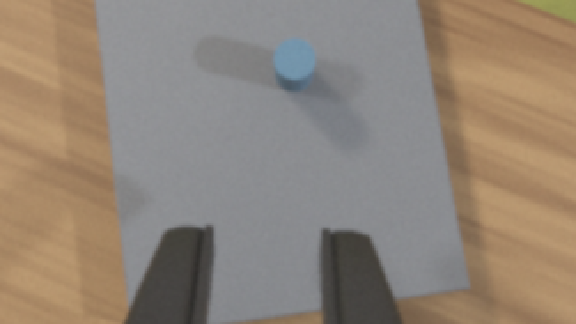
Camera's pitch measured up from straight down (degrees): 4 deg
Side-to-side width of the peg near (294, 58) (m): 0.008 m
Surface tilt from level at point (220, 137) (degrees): 0 deg
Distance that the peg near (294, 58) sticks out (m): 0.014 m
